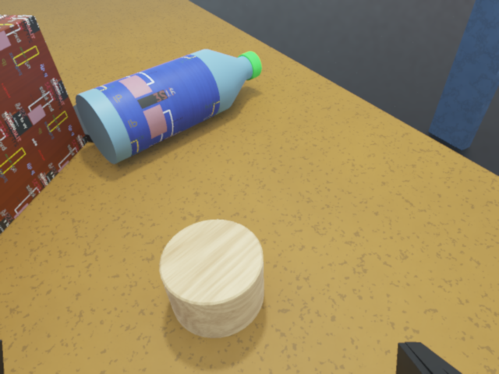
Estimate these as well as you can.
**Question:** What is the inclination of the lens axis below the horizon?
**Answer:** approximately 42°

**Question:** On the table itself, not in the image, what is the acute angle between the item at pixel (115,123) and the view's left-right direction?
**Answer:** approximately 44°

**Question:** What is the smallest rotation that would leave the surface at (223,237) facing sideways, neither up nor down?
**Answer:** approximately 90°

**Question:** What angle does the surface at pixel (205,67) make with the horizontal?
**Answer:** approximately 35°

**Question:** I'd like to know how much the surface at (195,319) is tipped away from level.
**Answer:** approximately 90°

